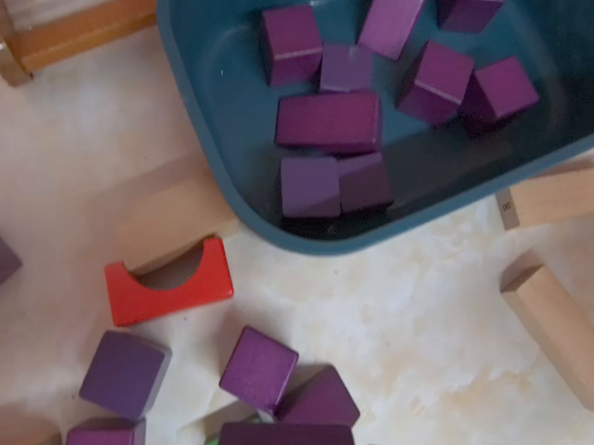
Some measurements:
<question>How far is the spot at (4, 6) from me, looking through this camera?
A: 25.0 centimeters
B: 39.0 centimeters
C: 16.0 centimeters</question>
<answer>A</answer>
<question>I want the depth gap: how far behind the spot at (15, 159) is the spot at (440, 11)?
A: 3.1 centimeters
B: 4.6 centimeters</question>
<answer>B</answer>
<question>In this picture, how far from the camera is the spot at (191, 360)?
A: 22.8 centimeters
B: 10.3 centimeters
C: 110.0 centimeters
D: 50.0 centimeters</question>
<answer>A</answer>
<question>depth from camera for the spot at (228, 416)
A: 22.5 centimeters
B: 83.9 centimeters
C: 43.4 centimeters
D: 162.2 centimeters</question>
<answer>A</answer>
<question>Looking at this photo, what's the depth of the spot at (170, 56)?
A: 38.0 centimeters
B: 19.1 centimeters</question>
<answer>B</answer>
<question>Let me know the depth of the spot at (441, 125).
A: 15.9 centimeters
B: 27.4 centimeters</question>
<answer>B</answer>
